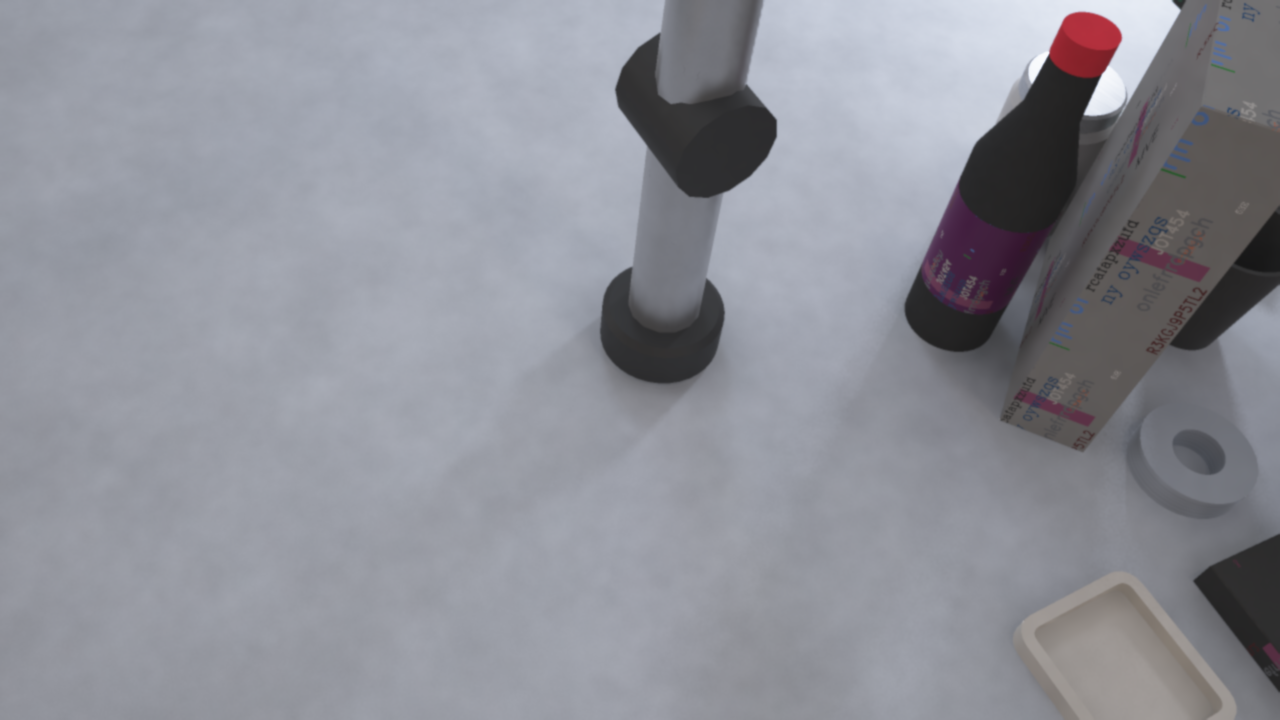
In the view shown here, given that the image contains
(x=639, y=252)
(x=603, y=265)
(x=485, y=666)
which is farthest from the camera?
(x=603, y=265)

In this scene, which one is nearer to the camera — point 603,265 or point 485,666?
point 485,666

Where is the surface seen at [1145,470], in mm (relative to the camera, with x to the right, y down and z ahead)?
(303, 66, 661)

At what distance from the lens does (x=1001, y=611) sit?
61.4 centimetres

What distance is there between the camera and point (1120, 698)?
1.925ft

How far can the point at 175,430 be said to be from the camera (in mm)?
637

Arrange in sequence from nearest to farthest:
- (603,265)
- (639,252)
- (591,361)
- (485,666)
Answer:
(485,666) < (639,252) < (591,361) < (603,265)

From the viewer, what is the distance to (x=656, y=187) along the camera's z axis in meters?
0.57

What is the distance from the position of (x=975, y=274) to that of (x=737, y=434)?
0.561 ft

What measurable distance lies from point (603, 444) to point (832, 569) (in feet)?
0.49

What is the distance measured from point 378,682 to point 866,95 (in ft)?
1.86

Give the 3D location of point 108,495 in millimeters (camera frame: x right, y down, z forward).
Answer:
(-294, 75, 610)

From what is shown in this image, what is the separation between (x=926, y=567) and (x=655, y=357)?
0.20 m

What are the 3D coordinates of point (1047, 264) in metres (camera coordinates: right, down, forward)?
(0.276, -0.065, 0.747)

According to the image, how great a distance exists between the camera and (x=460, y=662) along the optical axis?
0.57m

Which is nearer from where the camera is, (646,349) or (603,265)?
(646,349)

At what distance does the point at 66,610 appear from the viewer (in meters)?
0.57

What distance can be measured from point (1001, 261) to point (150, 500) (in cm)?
50.2

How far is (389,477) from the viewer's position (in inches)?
24.84

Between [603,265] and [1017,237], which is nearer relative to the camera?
[1017,237]

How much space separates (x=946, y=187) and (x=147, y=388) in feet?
1.83

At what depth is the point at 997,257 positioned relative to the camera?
2.110 feet

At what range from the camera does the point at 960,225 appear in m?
0.65
